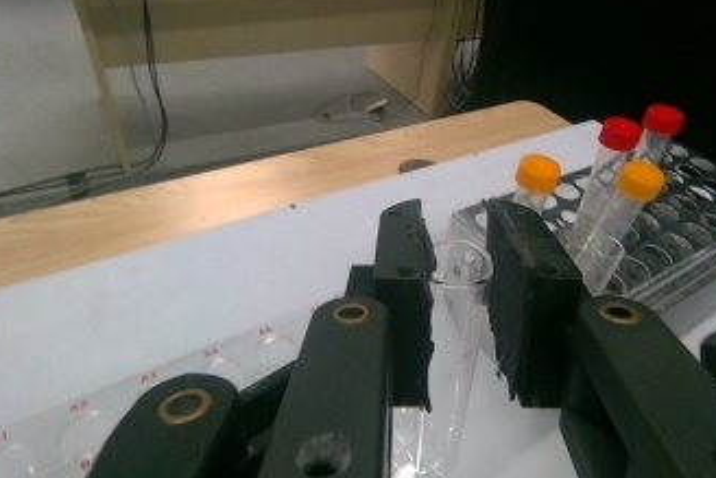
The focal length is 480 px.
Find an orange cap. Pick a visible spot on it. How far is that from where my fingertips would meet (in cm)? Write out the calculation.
Where the fingertips would meet: at (447, 242), depth ≈ 11.2 cm
Orange cap: at (540, 169), depth ≈ 23.4 cm
Forward = object depth - fingertip depth = 23.4 - 11.2 = 12.2 cm
Right of the fingertips ≈ 5.7 cm
Down from the fingertips ≈ -3.4 cm
Distance = sqrt(forward^2 + right^2 + down^2) = sqrt(12.2^2 + 5.7^2 + (-3.4)^2) = 13.9 cm
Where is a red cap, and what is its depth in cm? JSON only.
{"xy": [618, 134], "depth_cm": 26.1}
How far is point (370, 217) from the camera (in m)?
0.389
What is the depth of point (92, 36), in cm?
121.7
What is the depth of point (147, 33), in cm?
122.9
